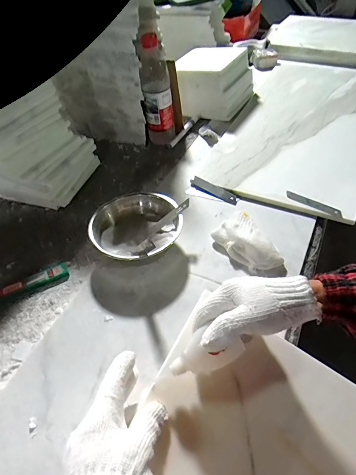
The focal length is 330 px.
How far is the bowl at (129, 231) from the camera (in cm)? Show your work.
Opposite edges: (87, 225), (182, 225)
Physical size ≈ 15.8 cm
Size in the image = 182 − 87 = 95 px
Distance from the camera = focal length × physical size / size in the image = 330 × 15.8 / 95 = 54.9 cm
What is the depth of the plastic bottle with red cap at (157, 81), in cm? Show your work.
Opposite edges: (148, 31), (164, 145)
Physical size ≈ 25.4 cm
Size in the image = √((164 − 148)² + (145 − 31)²) = 115 px
Distance from the camera = focal length × physical size / size in the image = 330 × 25.4 / 115 = 72.9 cm
